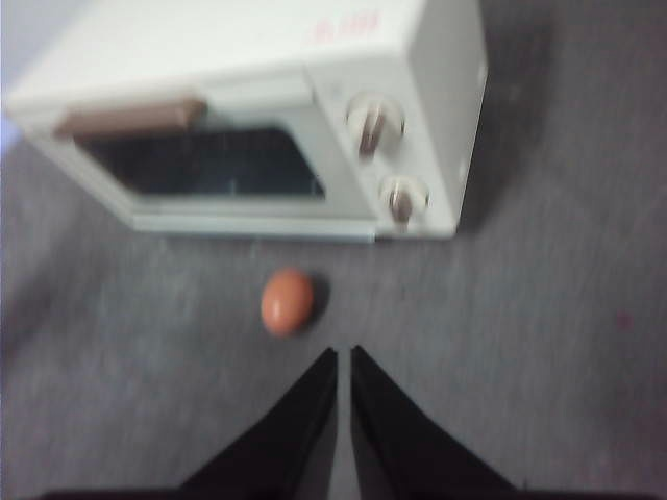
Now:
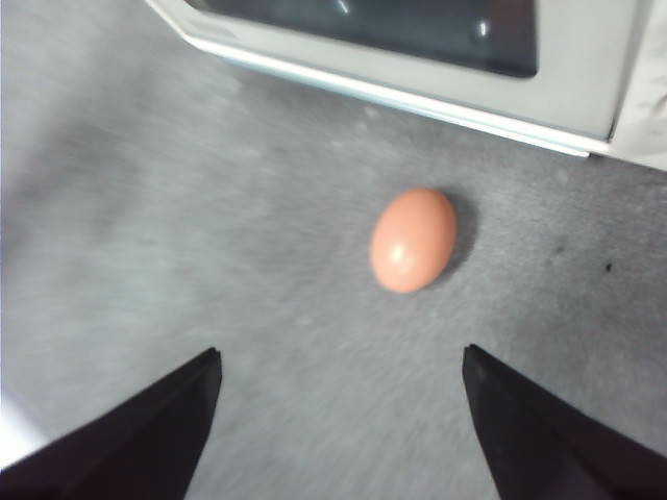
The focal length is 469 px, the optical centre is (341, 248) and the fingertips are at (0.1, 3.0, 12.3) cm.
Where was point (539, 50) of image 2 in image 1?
[321, 181]
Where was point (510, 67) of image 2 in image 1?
[311, 195]
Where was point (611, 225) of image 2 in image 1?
[400, 272]
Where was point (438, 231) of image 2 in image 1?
[301, 293]
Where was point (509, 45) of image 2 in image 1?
[305, 183]
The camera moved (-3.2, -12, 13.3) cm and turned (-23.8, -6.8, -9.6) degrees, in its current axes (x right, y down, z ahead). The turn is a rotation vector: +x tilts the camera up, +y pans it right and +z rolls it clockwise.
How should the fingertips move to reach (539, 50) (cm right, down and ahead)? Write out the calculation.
Same point in image 1: (321, 181)
Lens distortion: small
Corrected for the turn = (321, 181) rotated by (23.8, 6.8, 9.6) degrees = (411, -42)
Parallax in x = 411 - 539 = -128 px
Pixels from centre = 411 - 341 = 70 px
Depth = (focal length · move right - pixels from centre · move ahead) / parallax = (469 · (-3.2) - 70 · 13.3) / (-128) = (-1500.8 - 931) / (-128) = -2431.8 / (-128) = 19.0 cm
Right of the camera = (x - centre x) · depth / focal length = (539 - 341) · 19.0 / 469 = 8.0 cm
Down from the camera = (y - centre y) · depth / focal length = (50 - 248) · 19.0 / 469 = -8.0 cm
Offset = (right, down, depth) - fingertips = (8.0, -8.0, 19.0) - (0.1, 3.0, 12.3) = (7.9, -11.0, 6.7) cm
Is that point where the fingertips would close? no
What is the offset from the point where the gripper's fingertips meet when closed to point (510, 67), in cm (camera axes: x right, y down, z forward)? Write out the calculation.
Same point in image 1: (311, 195)
Lens distortion: small
Corrected for the turn = (311, 195) rotated by (23.8, 6.8, 9.6) degrees = (396, -25)
Parallax in x = 396 - 510 = -114 px
Pixels from centre = 396 - 341 = 55 px
Depth = (focal length · move right - pixels from centre · move ahead) / parallax = (469 · (-3.2) - 55 · 13.3) / (-114) = (-1500.8 - 731.5) / (-114) = -2232.3 / (-114) = 19.6 cm
Right of the camera = (x - centre x) · depth / focal length = (510 - 341) · 19.6 / 469 = 7.1 cm
Down from the camera = (y - centre y) · depth / focal length = (67 - 248) · 19.6 / 469 = -7.6 cm
Offset = (right, down, depth) - fingertips = (7.1, -7.6, 19.6) - (0.1, 3.0, 12.3) = (7.0, -10.6, 7.3) cm
Is that point where the fingertips would close? no
